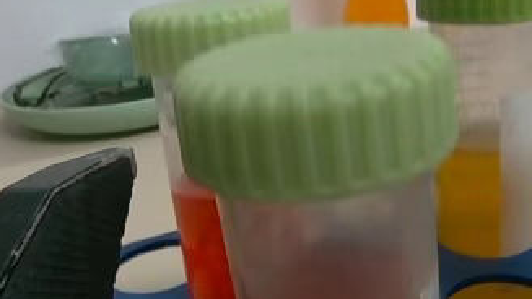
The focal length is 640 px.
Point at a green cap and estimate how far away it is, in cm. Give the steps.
Pixel: (327, 112)
Endpoints: (177, 128), (452, 100)
Apparent span = sqrt((452 - 177)**2 + (128 - 100)**2) = 276 px
Physical span ~ 3.4 cm
Depth = focal length * physical span / apparent span = 640 * 3.4 / 276 = 7.9 cm
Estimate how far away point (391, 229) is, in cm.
8.3
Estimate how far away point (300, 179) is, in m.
0.075
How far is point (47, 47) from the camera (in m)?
0.604
